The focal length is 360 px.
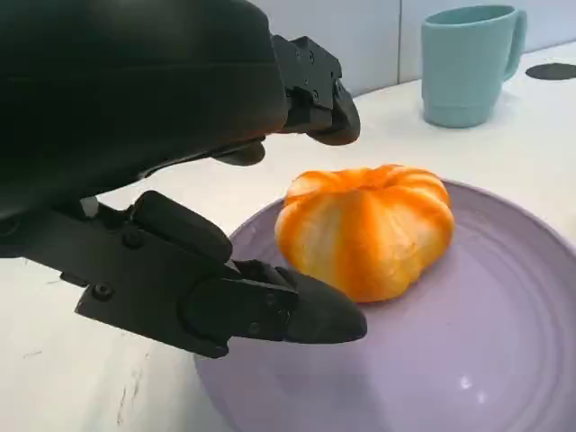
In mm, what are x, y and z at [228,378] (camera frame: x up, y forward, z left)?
(-80, 175, 32)

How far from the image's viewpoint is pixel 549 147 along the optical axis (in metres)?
0.327

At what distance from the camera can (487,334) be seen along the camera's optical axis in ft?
0.614

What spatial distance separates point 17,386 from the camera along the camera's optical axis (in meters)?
0.212

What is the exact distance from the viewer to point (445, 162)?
0.335 m

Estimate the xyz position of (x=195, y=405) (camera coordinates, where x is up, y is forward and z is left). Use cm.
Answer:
(-9.9, 18.4, 5.1)

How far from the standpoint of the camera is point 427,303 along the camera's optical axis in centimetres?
20.9

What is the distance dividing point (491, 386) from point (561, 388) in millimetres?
28

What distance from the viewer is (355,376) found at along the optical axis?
181 millimetres

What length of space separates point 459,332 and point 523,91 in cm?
38.6

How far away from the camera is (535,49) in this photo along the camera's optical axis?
0.547 m

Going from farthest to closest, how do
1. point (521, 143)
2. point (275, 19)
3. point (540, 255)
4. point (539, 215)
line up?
point (275, 19), point (521, 143), point (539, 215), point (540, 255)

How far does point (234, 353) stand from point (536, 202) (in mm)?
245

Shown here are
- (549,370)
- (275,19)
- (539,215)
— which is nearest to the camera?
(549,370)

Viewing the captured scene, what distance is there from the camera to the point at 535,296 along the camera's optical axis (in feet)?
0.647

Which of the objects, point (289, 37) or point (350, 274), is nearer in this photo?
point (350, 274)

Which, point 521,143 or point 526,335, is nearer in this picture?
point 526,335

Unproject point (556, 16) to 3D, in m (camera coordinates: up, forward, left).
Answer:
(0.295, 0.513, -0.386)

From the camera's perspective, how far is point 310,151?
1.308 ft

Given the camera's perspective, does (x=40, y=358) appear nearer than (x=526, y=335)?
No

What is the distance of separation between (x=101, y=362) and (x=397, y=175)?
0.722 ft

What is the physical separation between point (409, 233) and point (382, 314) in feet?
0.166
